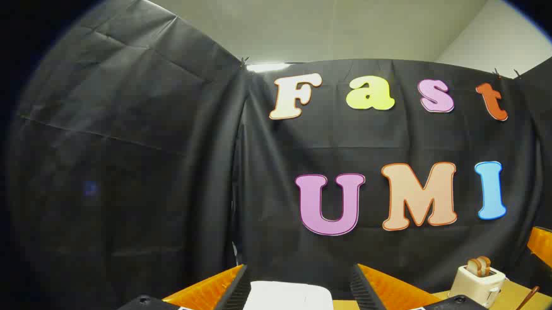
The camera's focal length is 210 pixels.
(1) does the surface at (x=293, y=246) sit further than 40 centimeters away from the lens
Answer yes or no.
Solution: Yes.
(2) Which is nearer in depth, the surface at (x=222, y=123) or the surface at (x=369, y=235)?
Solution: surface at (x=369, y=235)
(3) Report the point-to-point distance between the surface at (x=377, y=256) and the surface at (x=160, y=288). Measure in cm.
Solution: 82.7
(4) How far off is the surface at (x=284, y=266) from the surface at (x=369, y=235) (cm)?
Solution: 40.4
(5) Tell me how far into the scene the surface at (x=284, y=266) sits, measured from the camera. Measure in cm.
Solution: 75.7
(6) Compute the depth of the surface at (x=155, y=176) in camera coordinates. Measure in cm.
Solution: 56.5
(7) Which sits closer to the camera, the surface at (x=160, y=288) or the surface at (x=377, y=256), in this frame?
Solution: surface at (x=160, y=288)
